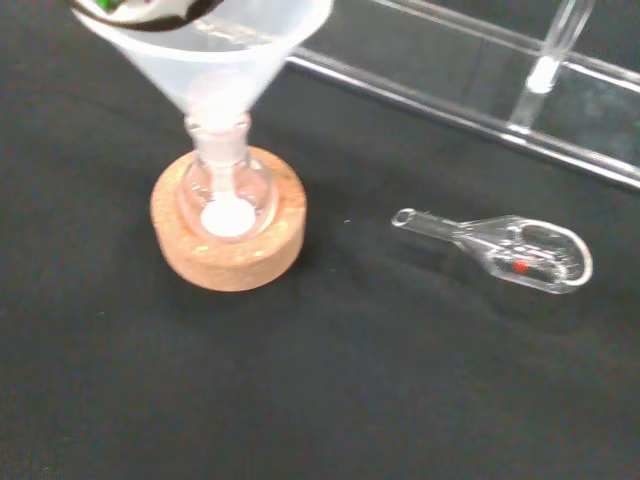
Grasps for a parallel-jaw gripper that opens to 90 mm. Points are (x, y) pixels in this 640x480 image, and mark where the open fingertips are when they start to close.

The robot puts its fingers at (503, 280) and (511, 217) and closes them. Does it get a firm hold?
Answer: Yes

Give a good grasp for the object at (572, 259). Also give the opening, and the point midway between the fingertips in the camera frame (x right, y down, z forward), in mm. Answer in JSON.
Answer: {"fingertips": [[486, 273], [494, 215]], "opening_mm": 40, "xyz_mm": [94, 1, 345]}

